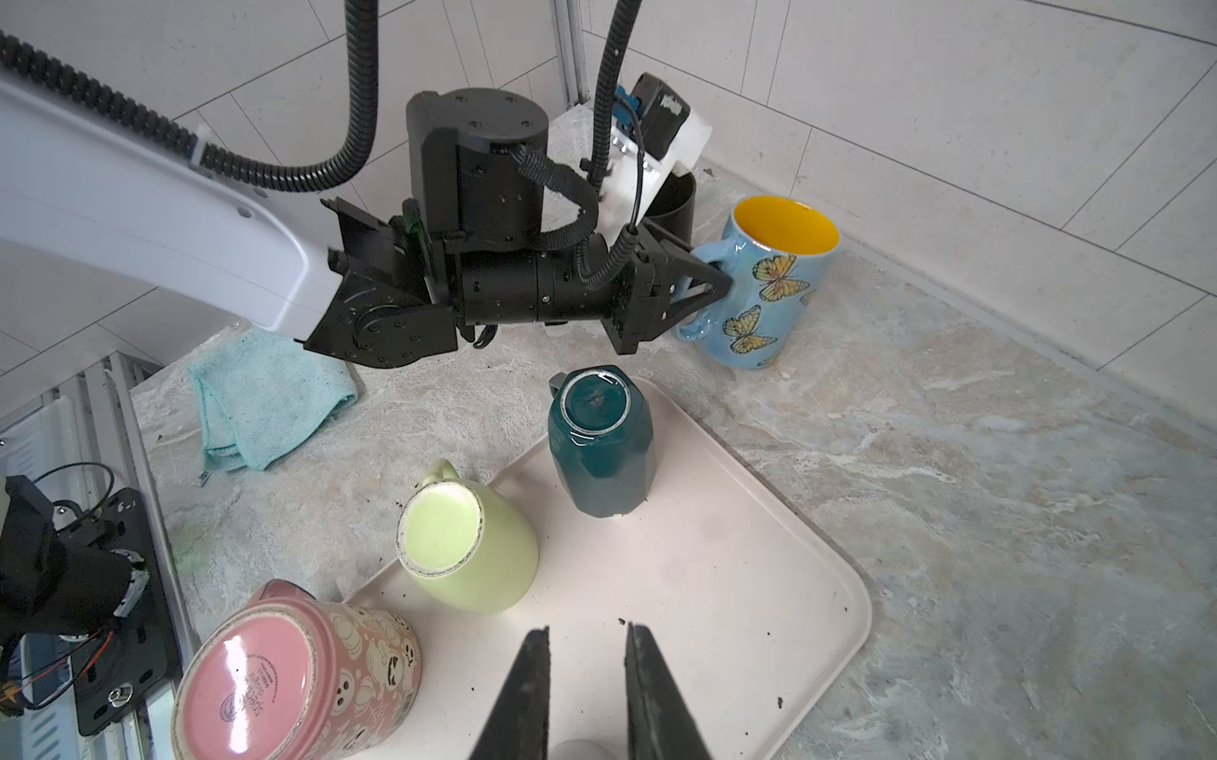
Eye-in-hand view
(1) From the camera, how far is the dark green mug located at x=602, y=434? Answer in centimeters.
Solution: 27 cm
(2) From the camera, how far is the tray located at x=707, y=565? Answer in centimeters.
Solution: 33 cm
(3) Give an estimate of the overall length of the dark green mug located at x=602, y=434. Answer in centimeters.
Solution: 12 cm
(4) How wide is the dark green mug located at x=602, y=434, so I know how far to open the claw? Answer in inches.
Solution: 3 in
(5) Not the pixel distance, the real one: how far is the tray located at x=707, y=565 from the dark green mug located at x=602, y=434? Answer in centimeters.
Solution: 14 cm
